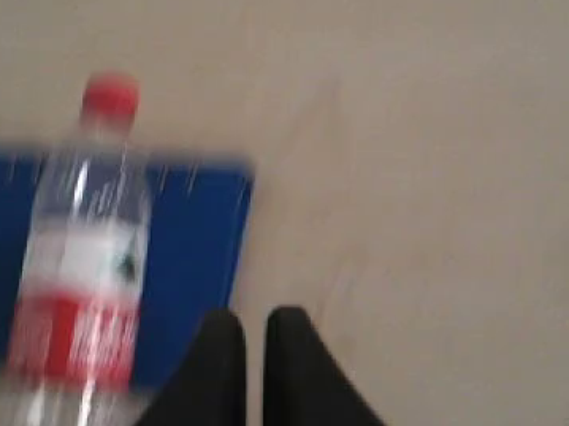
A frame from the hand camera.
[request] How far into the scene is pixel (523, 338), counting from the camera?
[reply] I'd say 41.5 cm.
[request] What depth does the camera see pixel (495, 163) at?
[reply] Looks like 47.7 cm.
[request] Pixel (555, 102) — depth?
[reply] The camera is 49.3 cm from pixel (555, 102).
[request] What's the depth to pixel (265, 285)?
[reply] 46.9 cm or so.
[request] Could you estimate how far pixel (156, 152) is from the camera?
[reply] Pixel (156, 152) sits about 55.2 cm away.
